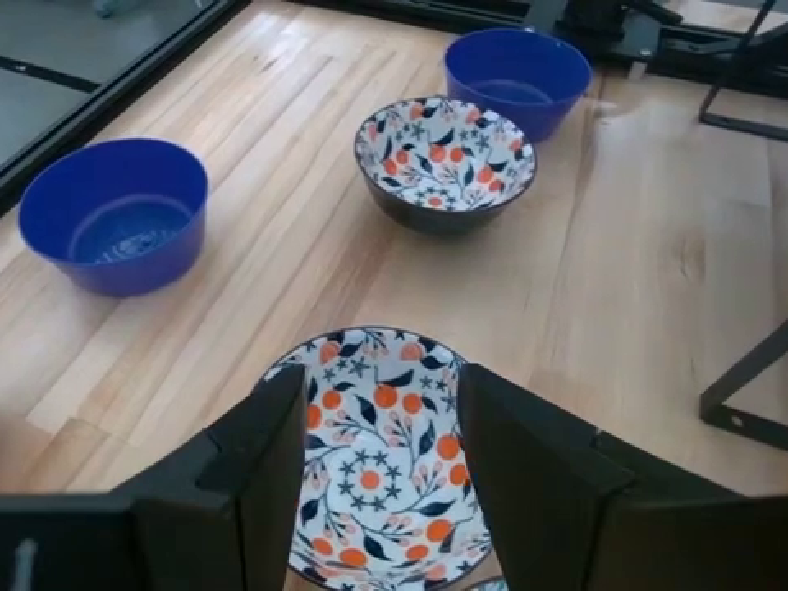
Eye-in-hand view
<question>dist the blue bowl at (112,207) to the patterned bowl at (444,155)?
a) 14.6 inches b) 9.8 inches</question>
<answer>b</answer>
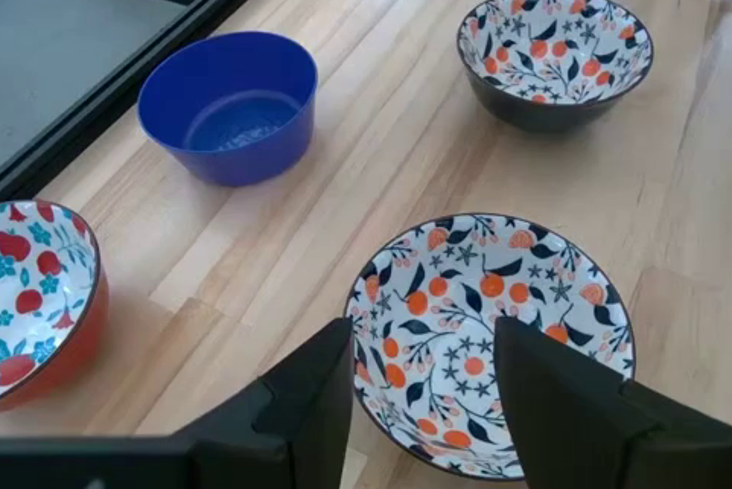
<question>dist the blue bowl at (229,93) to the patterned bowl at (553,44)?
a) 9.6 inches b) 50.3 inches c) 16.6 inches d) 28.9 inches</question>
<answer>a</answer>
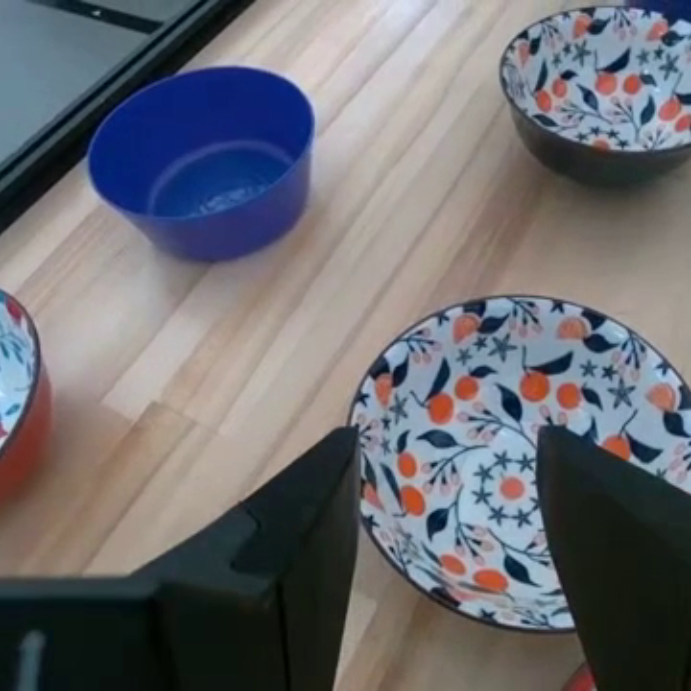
<question>dist the blue bowl at (202,144) to the patterned bowl at (624,83)?
a) 9.8 inches b) 5.5 inches</question>
<answer>a</answer>
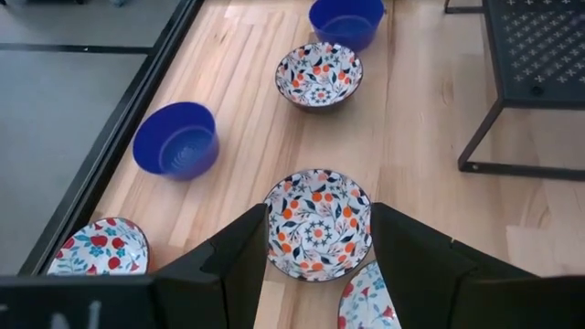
<question>dist the blue bowl at (175,150) to the patterned bowl at (320,71)?
a) 31.3 inches b) 17.6 inches c) 5.5 inches d) 9.8 inches</question>
<answer>d</answer>
